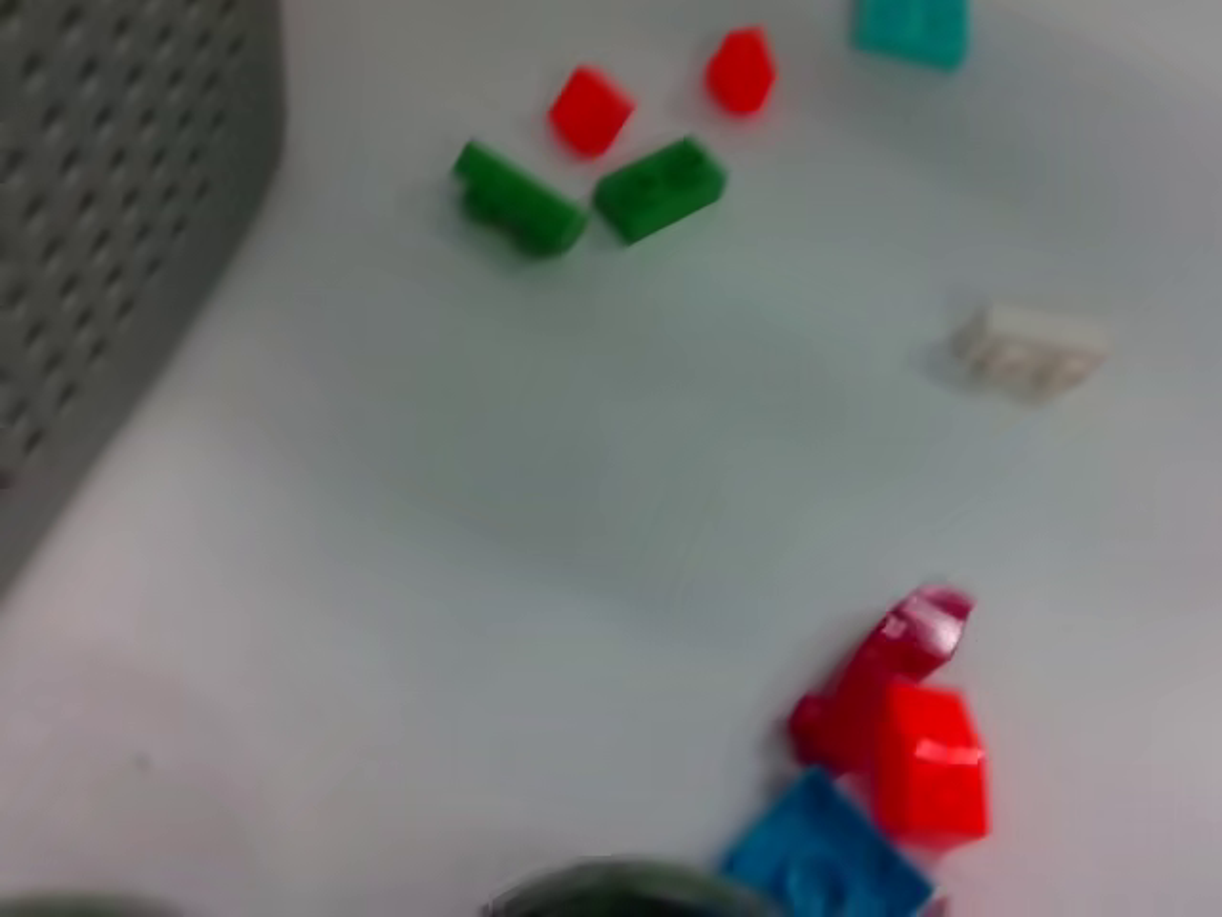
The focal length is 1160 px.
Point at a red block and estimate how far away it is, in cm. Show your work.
Location: (592, 109)
Endpoints: (569, 145), (609, 80)
Span in pixels = √((609 − 569)² + (145 − 80)²) = 76 px
Actual span ≈ 1.9 cm
Depth = focal length × actual span / span in pixels = 1160 × 1.9 / 76 = 29.0 cm
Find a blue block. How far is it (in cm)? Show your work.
Location: (913, 29)
Endpoints: (854, 35), (969, 35)
Span in pixels = 969 − 854 = 115 px
Actual span ≈ 3.5 cm
Depth = focal length × actual span / span in pixels = 1160 × 3.5 / 115 = 35.3 cm
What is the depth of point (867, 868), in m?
0.223
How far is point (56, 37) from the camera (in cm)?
16.6
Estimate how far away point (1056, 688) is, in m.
0.253
